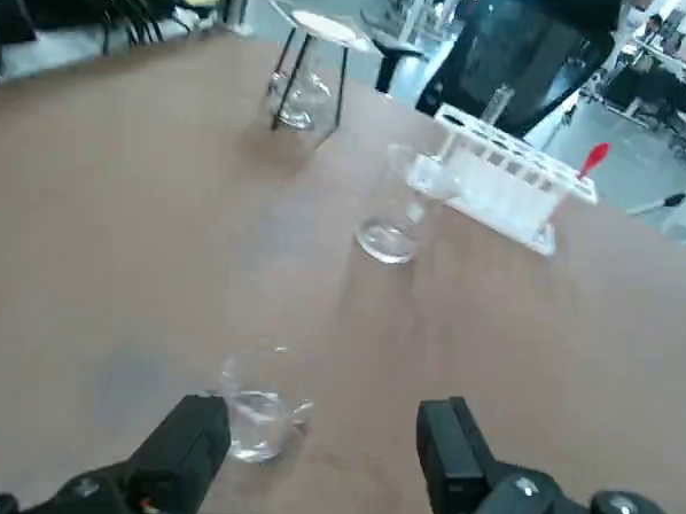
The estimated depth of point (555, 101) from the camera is 138 cm.
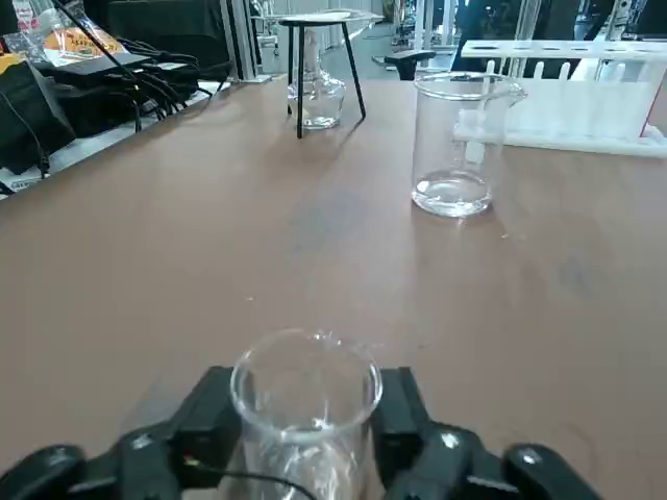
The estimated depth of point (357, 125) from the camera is 54 cm.
